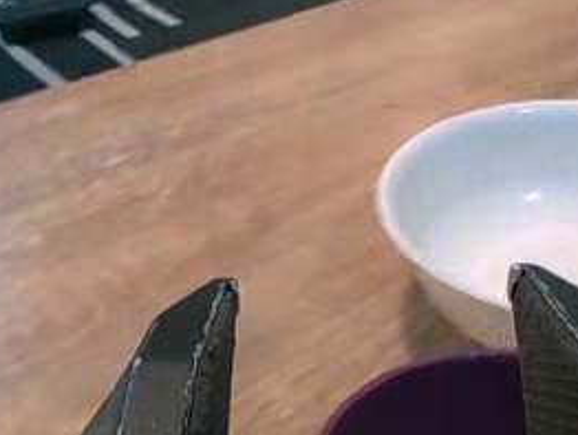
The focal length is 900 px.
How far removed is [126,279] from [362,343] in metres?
0.12

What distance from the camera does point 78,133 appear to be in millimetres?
523

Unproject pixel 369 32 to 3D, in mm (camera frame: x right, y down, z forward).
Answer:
(56, -129, 620)

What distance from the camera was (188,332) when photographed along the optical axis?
0.299 feet

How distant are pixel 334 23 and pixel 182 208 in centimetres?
25.4

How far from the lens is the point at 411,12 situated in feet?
2.12

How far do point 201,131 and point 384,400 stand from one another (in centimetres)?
29.9

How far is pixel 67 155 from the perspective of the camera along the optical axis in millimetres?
500

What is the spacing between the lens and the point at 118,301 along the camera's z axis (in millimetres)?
385

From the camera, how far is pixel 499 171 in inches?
15.50

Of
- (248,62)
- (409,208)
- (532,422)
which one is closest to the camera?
(532,422)

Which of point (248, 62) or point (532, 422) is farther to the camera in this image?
point (248, 62)

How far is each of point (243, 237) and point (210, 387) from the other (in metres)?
0.33

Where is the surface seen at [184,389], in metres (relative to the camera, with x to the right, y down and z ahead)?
(-0.009, 0.016, 0.082)

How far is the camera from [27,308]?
1.273 feet

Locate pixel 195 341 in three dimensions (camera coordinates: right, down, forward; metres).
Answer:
(-0.009, 0.012, 0.090)

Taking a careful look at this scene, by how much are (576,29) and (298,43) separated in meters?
0.19

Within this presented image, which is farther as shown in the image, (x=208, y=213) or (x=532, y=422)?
(x=208, y=213)

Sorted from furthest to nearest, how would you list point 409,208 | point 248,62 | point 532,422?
point 248,62 → point 409,208 → point 532,422

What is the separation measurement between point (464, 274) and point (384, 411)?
0.434 ft

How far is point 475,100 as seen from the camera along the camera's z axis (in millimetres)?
522

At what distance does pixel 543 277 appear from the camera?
0.10 m

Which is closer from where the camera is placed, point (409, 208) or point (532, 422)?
point (532, 422)
